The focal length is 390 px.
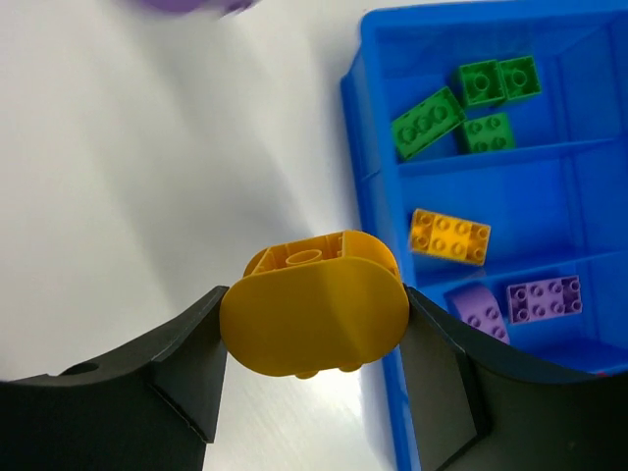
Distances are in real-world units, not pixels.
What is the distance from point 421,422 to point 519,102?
0.295 metres

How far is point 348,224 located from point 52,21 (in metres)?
0.264

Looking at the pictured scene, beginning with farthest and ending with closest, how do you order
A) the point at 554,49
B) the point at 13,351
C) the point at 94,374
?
the point at 554,49 → the point at 13,351 → the point at 94,374

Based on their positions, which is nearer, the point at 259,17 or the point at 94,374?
the point at 94,374

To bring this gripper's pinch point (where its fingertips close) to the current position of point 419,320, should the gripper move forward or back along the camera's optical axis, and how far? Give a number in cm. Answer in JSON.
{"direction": "back", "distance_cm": 3.5}

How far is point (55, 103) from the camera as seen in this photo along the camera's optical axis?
278mm

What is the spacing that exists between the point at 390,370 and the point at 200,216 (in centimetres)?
18.7

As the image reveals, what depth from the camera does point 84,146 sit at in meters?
0.280

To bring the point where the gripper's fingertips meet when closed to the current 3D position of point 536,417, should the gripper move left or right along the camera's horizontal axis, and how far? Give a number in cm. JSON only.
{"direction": "right", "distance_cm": 3.3}

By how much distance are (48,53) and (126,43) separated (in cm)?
5.4

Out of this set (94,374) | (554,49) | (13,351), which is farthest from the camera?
(554,49)

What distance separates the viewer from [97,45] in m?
0.282

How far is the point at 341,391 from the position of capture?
0.306 metres

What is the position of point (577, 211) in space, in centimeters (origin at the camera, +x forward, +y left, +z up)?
(32.1, -21.5, 2.4)

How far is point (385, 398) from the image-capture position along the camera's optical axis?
1.022 feet

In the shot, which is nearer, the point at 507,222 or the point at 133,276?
the point at 133,276

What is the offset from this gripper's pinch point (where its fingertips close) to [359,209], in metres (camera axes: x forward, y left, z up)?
(0.157, -0.033, 0.046)

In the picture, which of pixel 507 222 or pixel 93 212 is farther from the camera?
pixel 507 222

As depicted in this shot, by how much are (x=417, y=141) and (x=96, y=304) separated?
272 millimetres

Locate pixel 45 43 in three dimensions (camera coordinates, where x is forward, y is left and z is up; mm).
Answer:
(277, 200, 143)

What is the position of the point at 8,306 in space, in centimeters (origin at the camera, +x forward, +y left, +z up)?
(27.2, 22.3, -4.7)

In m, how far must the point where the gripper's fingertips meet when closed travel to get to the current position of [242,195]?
0.168

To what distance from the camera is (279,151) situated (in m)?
0.301

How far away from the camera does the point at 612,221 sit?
11.44 inches

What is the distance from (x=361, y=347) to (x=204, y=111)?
238mm

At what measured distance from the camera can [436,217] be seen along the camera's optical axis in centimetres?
29.3

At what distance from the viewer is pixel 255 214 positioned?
0.298 m
